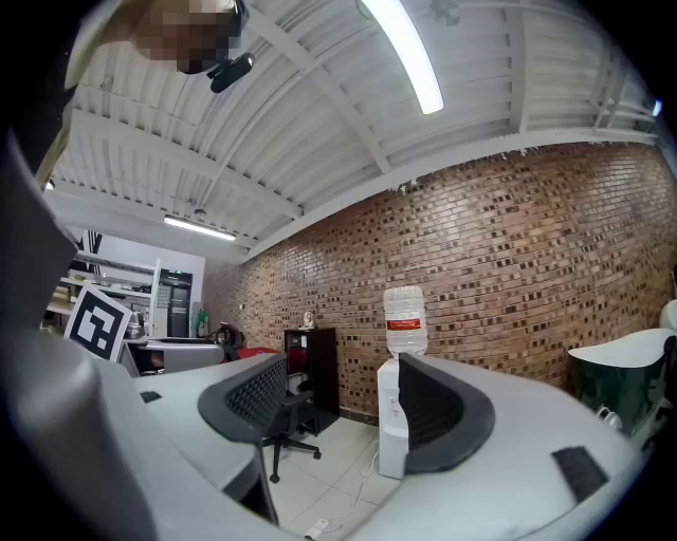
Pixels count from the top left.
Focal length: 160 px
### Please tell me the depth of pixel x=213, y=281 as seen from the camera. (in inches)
189.3 in

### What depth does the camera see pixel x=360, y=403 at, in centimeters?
136.2 cm

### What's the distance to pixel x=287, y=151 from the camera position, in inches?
57.9 in

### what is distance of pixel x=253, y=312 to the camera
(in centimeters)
273.5 cm

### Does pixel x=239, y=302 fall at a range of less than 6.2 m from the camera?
Yes

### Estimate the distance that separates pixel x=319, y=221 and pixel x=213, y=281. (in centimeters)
516.1 cm

